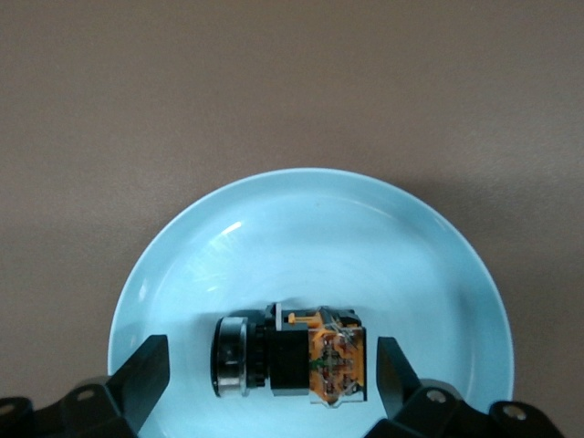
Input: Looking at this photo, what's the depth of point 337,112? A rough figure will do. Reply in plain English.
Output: It's about 177 mm away.
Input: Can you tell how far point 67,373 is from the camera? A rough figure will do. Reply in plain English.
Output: Maybe 185 mm.
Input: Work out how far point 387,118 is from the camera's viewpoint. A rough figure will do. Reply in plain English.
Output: It's about 177 mm away.
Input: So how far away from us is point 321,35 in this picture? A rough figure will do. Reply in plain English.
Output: It's 176 mm away.
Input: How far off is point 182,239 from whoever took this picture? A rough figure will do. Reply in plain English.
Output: About 167 mm.
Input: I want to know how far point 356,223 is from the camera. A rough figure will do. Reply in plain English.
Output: Roughly 168 mm.
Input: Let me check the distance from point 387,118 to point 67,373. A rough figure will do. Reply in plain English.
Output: 213 mm
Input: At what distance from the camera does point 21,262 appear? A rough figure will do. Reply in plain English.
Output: About 183 mm.
